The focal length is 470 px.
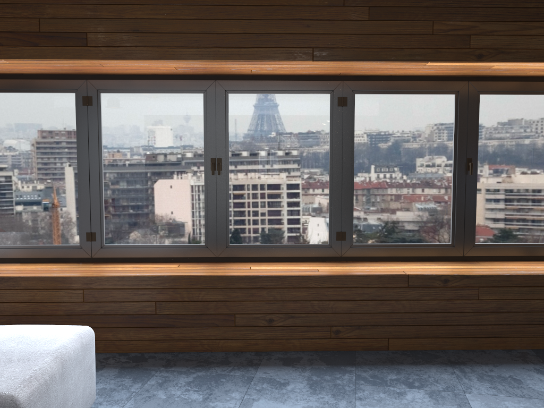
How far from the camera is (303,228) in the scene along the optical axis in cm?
365

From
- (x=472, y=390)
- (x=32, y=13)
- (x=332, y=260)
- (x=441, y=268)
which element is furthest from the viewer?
(x=332, y=260)

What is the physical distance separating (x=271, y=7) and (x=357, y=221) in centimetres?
168

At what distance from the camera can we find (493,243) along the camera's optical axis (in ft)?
12.1

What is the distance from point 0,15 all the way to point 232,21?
1493mm

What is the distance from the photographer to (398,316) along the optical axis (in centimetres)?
323

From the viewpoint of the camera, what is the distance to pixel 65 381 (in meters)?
2.06

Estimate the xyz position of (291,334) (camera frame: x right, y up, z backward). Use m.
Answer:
(0.14, -0.90, -3.23)

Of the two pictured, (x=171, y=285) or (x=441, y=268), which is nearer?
(x=171, y=285)

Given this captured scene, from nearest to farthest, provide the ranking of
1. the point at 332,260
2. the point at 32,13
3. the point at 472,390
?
the point at 472,390
the point at 32,13
the point at 332,260

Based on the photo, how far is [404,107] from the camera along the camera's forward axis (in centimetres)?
360

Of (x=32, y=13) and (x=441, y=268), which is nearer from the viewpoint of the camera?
(x=32, y=13)

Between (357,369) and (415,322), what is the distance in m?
0.58

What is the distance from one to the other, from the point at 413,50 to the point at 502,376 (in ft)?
6.95

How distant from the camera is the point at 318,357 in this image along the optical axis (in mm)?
3124

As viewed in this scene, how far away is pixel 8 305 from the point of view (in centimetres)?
317

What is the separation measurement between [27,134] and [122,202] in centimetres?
87

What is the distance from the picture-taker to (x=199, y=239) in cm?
364

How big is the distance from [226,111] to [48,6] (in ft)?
4.41

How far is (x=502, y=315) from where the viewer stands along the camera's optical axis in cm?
325

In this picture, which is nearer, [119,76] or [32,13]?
[32,13]

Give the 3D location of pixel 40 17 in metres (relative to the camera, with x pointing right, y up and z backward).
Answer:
(-1.50, 1.20, -3.05)

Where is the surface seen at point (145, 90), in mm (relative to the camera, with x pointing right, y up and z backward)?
(-949, 849, -3542)
